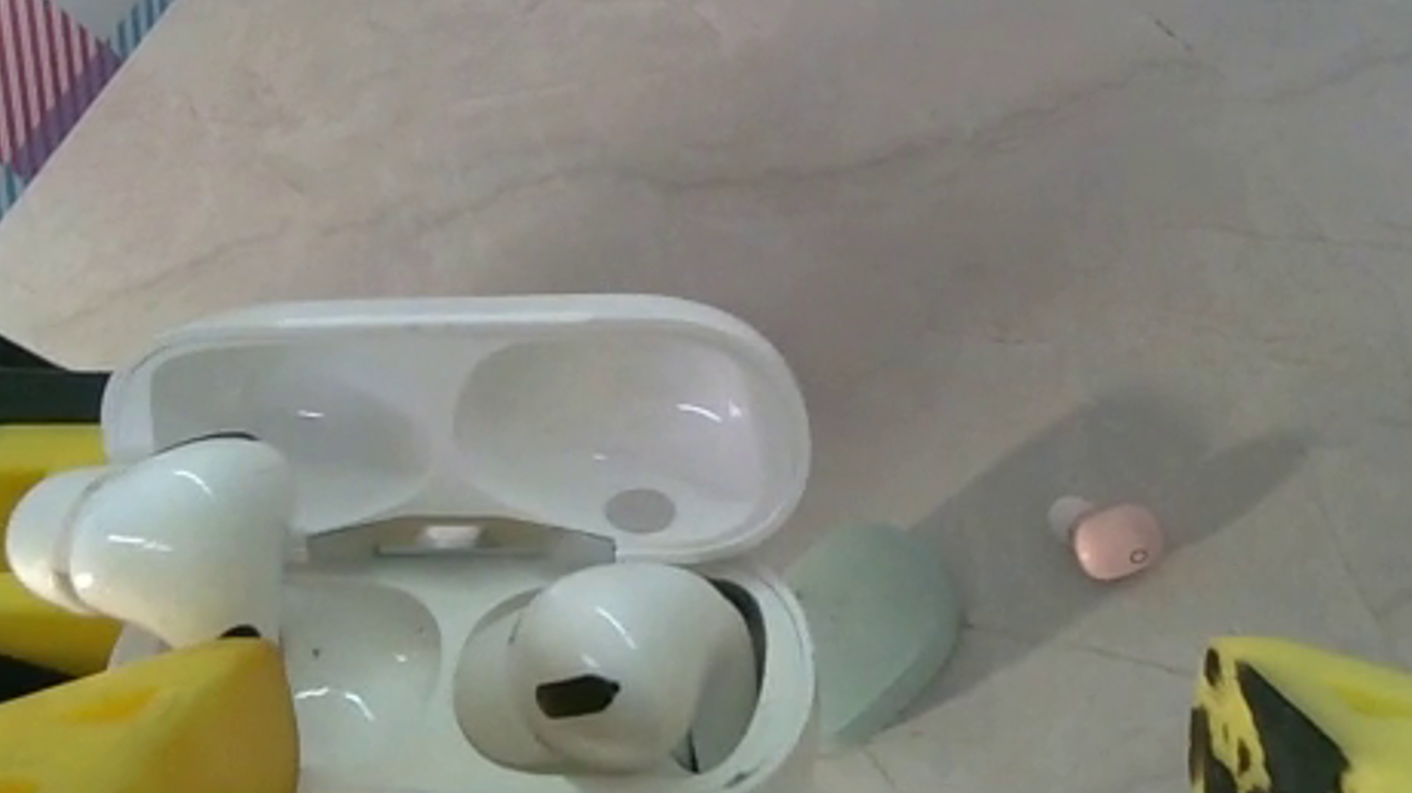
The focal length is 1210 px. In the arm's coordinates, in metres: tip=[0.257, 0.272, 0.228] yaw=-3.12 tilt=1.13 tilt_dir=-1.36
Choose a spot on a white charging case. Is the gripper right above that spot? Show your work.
White charging case: pixel (485, 445)
Going straight down, the gripper lands at: (740, 703)
Offset right in the image ≈ -0.017 m
Offset up in the image ≈ 0.019 m
Image right, in the arm's axes = (cos(yaw), sin(yaw)) = (cos(-3.12), sin(-3.12)) = (-1.000, -0.022)
Image up, in the arm's axes = (-sin(yaw), cos(yaw)) = (0.022, -1.000)
Move = offset right × image right + offset up × image up = -0.017 × (-1.000, -0.022) + 0.019 × (0.022, -1.000) = (0.017, -0.019) m
Target = tip + move = (0.257, 0.272) + (0.017, -0.019) = (0.274, 0.253) m
Distance to move = √(0.017² + (-0.019)²) = 0.025 m
Lined up (within 0.02 m)? 0.025 ≥ 0.02, so no
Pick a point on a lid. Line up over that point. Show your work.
Lid: pixel (635, 420)
Going straight down, the gripper lands at: (740, 703)
Offset right in the image ≈ -0.004 m
Offset up in the image ≈ 0.020 m
Image right, in the arm's axes = (cos(yaw), sin(yaw)) = (cos(-3.12), sin(-3.12)) = (-1.000, -0.022)
Image up, in the arm's axes = (-sin(yaw), cos(yaw)) = (0.022, -1.000)
Move = offset right × image right + offset up × image up = -0.004 × (-1.000, -0.022) + 0.020 × (0.022, -1.000) = (0.004, -0.020) m
Target = tip + move = (0.257, 0.272) + (0.004, -0.020) = (0.261, 0.252) m
Distance to move = √(0.004² + (-0.020)²) = 0.02040 m
Lined up before the move (within 0.02 m)? 0.02040 ≥ 0.02, so no
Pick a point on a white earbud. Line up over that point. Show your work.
White earbud: pixel (166, 543)
Going straight down, the gripper lands at: (740, 703)
Offset right in the image ≈ -0.036 m
Offset up in the image ≈ 0.009 m
Image right, in the arm's axes = (cos(yaw), sin(yaw)) = (cos(-3.12), sin(-3.12)) = (-1.000, -0.022)
Image up, in the arm's axes = (-sin(yaw), cos(yaw)) = (0.022, -1.000)
Move = offset right × image right + offset up × image up = -0.036 × (-1.000, -0.022) + 0.009 × (0.022, -1.000) = (0.036, -0.008) m
Target = tip + move = (0.257, 0.272) + (0.036, -0.008) = (0.293, 0.264) m
Distance to move = √(0.036² + (-0.008)²) = 0.037 m
Lined up before the move (within 0.02 m)? 0.037 ≥ 0.02, so no
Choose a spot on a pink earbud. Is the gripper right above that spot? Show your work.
Pink earbud: pixel (1119, 537)
Going straight down, the gripper lands at: (740, 703)
Offset right in the image ≈ 0.018 m
Offset up in the image ≈ 0.088 m
Image right, in the arm's axes = (cos(yaw), sin(yaw)) = (cos(-3.12), sin(-3.12)) = (-1.000, -0.022)
Image up, in the arm's axes = (-sin(yaw), cos(yaw)) = (0.022, -1.000)
Move = offset right × image right + offset up × image up = 0.018 × (-1.000, -0.022) + 0.088 × (0.022, -1.000) = (-0.016, -0.088) m
Target = tip + move = (0.257, 0.272) + (-0.016, -0.088) = (0.241, 0.184) m
Distance to move = √((-0.016)² + (-0.088)²) = 0.089 m
Lined up (within 0.02 m)? 0.089 ≥ 0.02, so no
